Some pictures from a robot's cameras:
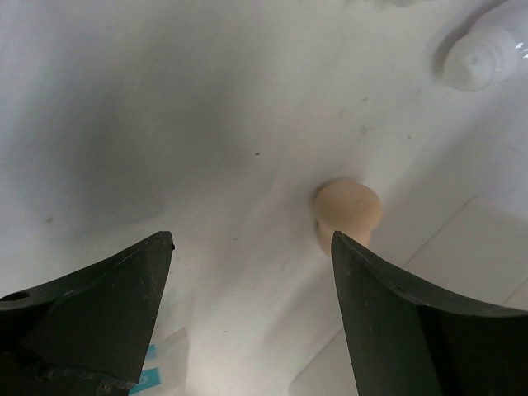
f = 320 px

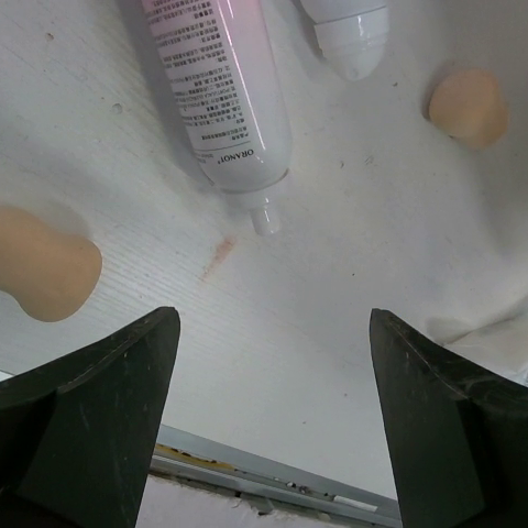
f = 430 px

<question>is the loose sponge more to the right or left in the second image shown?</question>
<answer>Left</answer>
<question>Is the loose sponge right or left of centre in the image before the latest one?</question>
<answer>Right</answer>
